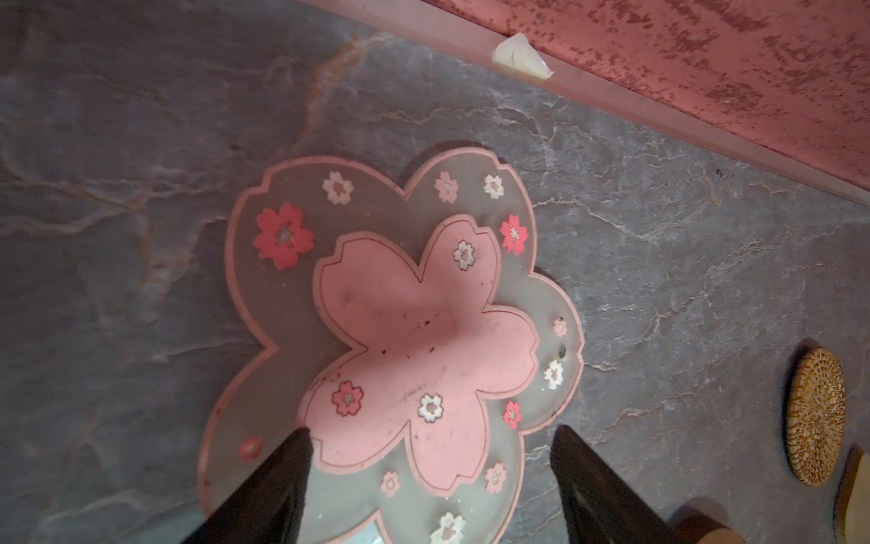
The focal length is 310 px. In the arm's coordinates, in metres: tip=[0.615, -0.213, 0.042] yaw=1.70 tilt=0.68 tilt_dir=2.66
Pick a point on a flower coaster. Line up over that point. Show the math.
Flower coaster: at (418, 337)
Spot straight below the gripper: (408, 417)
Error right in the picture: about 0.004 m
Error up in the picture: about 0.028 m
Picture right, in the arm's axes = (cos(yaw), sin(yaw)) = (cos(1.70), sin(1.70)) = (-0.129, 0.992)
Picture up, in the arm's axes = (-sin(yaw), cos(yaw)) = (-0.992, -0.129)
Move = error right * picture right + error up * picture up = 0.004 * (-0.129, 0.992) + 0.028 * (-0.992, -0.129) = (-0.028, 0.000) m
Target = tip + move = (0.615, -0.213) + (-0.028, 0.000) = (0.587, -0.213) m
Distance to move = sqrt((-0.028)^2 + 0.000^2) = 0.028 m
Lined up already (within 0.02 m)? 0.028 >= 0.02, so no
